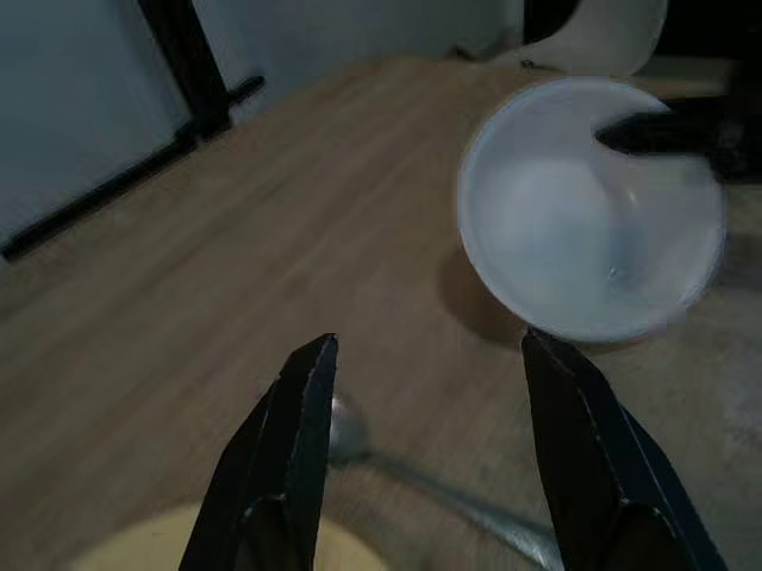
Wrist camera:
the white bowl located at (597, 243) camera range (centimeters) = 29.2
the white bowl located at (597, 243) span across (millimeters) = 125
